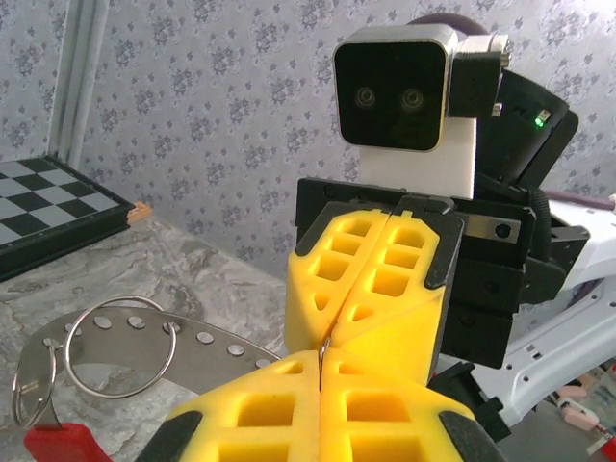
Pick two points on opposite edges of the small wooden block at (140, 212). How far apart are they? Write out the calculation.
Real span ≈ 4.4 cm
Endpoints: (131, 224), (146, 205)
Span in the image = sqrt((146 - 131)^2 + (224 - 205)^2) = 24 px
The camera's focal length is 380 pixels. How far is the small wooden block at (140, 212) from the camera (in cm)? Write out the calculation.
Depth = focal length * real span / span in the image = 380 * 4.4 / 24 = 69.7 cm
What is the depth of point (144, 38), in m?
0.663
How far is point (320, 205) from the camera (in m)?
0.171
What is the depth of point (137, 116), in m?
0.718
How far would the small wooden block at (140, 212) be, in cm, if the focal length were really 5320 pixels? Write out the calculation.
Depth = focal length * real span / span in the image = 5320 * 4.4 / 24 = 975.3 cm
